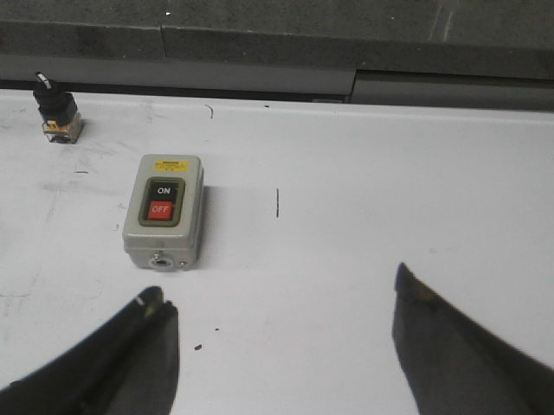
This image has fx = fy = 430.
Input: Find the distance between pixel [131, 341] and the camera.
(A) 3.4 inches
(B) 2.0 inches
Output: (A)
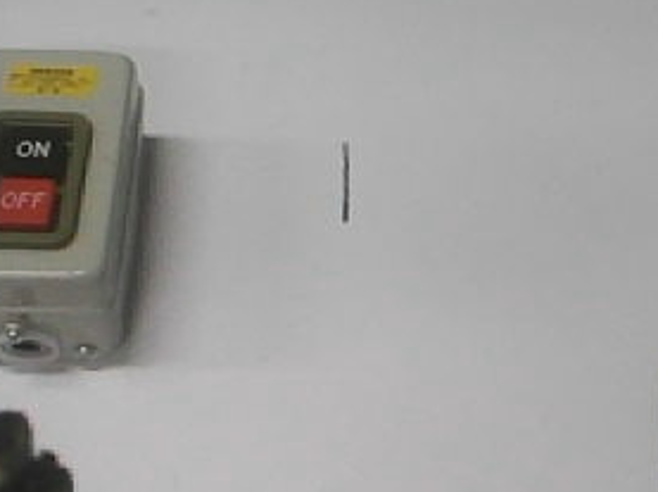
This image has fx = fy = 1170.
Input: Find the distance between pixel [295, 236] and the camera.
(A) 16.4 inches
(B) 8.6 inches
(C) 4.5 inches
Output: (A)
